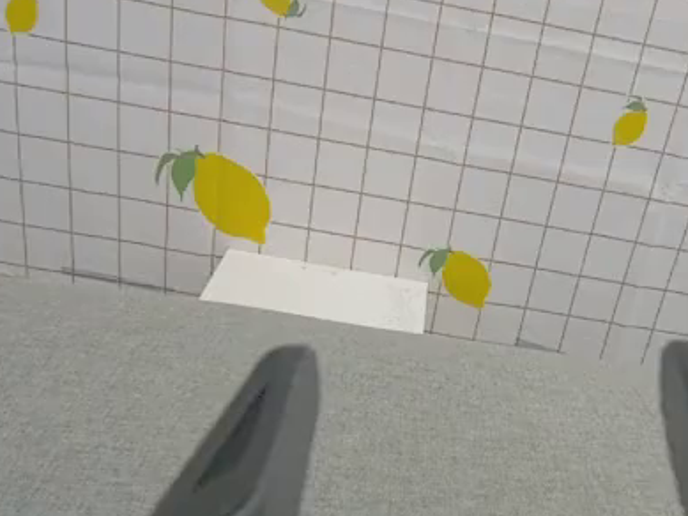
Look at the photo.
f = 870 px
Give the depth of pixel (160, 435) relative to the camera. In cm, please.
about 32.8 centimetres
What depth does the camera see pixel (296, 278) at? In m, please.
about 0.941 metres
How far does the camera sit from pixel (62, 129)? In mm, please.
about 933 millimetres
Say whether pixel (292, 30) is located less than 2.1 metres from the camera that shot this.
yes
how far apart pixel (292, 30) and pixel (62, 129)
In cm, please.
about 26.1 centimetres
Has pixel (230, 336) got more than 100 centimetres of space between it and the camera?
no
